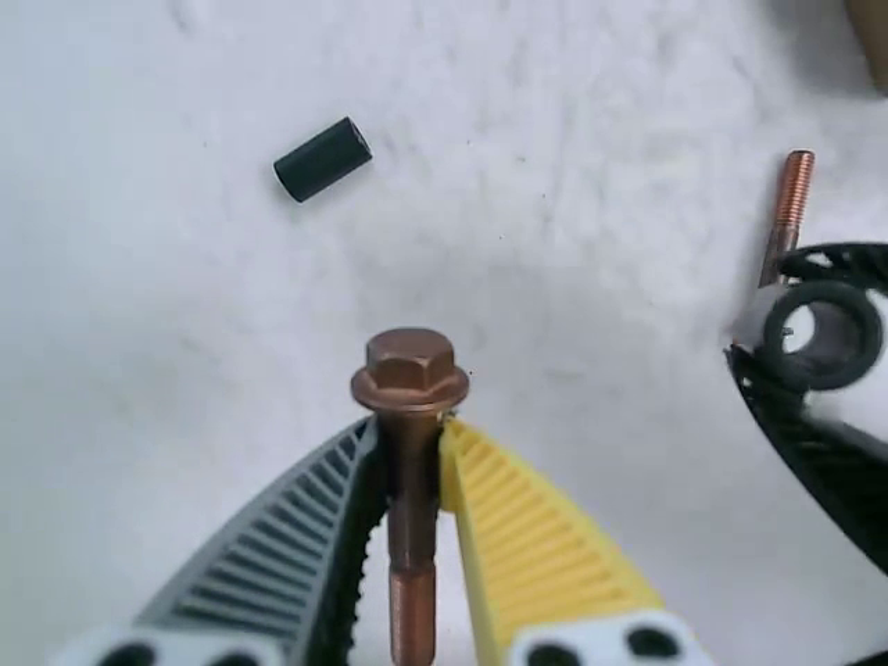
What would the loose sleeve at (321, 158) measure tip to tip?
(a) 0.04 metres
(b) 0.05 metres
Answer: a
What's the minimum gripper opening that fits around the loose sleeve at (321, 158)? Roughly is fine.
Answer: 0.02 metres
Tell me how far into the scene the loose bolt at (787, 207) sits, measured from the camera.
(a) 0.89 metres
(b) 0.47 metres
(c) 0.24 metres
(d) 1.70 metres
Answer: c
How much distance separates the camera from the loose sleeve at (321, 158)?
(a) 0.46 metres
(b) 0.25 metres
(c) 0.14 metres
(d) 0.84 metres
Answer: b
